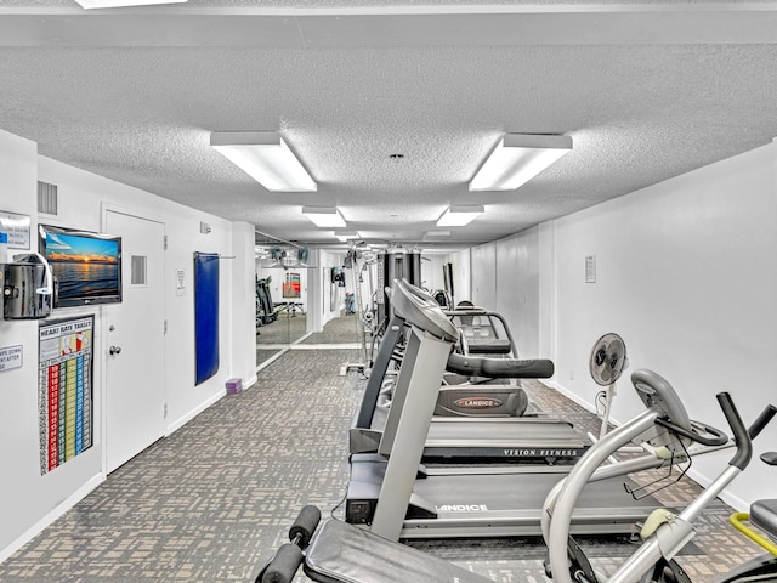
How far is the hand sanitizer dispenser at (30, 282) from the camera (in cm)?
254.7
